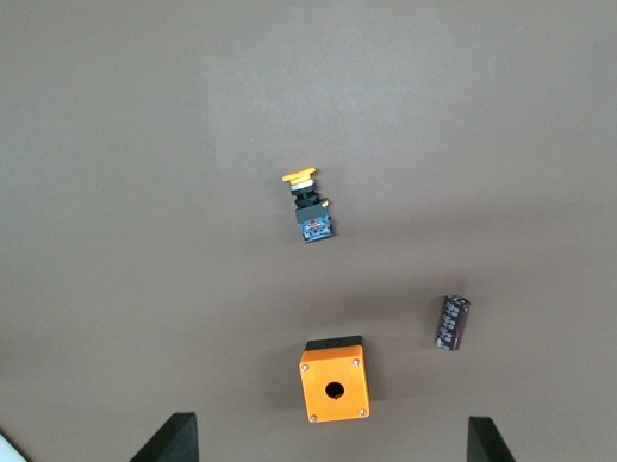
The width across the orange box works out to 0.071 meters.
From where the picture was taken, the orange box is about 0.530 meters away.
